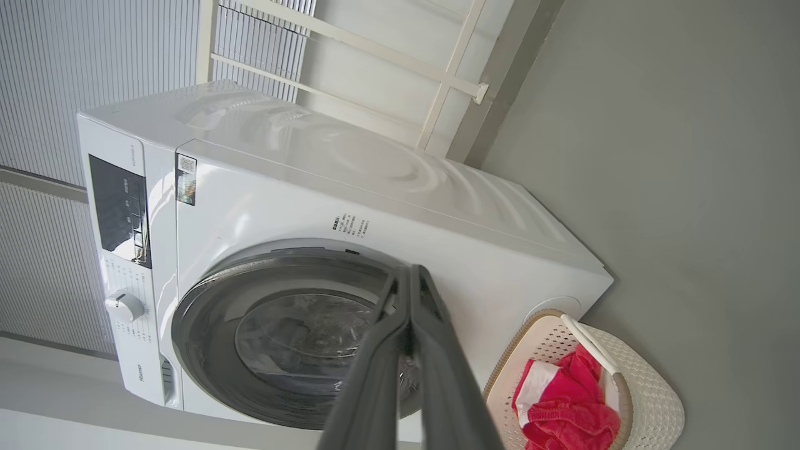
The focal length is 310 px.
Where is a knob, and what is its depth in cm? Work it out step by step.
Pixel: (124, 305)
Endpoints: (114, 292), (134, 320)
Span in the image = sqrt((134 - 114)^2 + (320 - 292)^2) = 34 px
Physical span ≈ 5.9 cm
Distance = focal length * physical span / span in the image = 310 * 5.9 / 34 = 53.8 cm
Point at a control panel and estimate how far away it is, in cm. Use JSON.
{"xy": [118, 205], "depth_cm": 45.5}
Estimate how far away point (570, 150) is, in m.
0.81
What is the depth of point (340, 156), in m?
0.60
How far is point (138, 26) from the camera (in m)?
1.12
